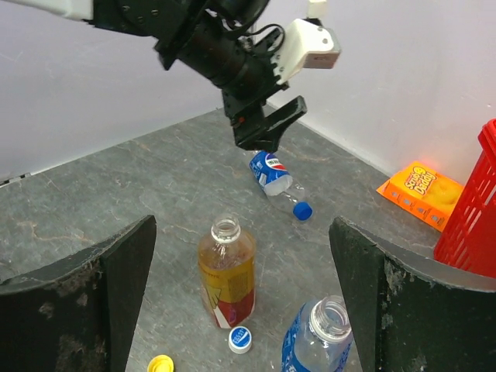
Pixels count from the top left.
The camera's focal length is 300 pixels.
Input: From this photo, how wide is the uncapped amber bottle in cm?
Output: 6.4
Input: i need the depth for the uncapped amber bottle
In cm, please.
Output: 32.9
